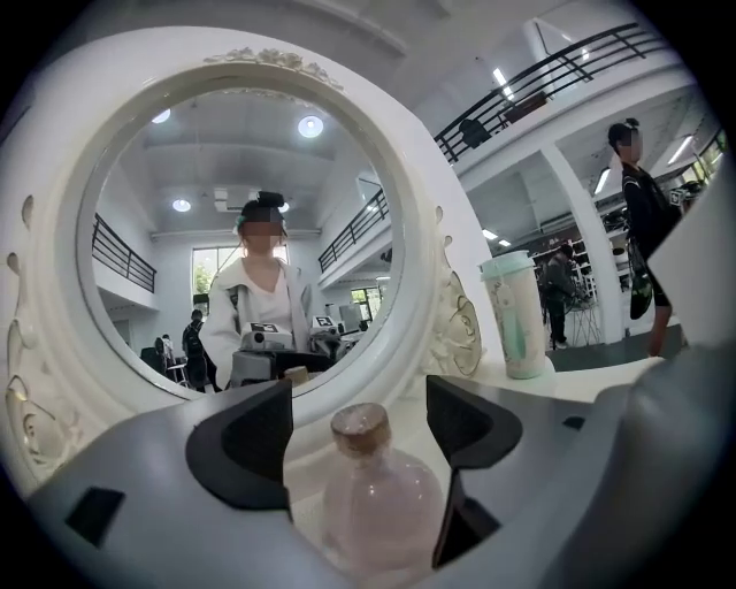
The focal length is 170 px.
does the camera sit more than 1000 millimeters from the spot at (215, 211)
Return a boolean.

True

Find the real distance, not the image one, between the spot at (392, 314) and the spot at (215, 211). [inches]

Roughly 234.2 inches.

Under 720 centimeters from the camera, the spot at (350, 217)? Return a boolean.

True

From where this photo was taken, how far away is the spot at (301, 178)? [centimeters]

Roughly 401.5 centimeters.

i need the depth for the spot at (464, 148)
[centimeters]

Roughly 210.0 centimeters.

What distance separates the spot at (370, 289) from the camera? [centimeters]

Roughly 558.7 centimeters.

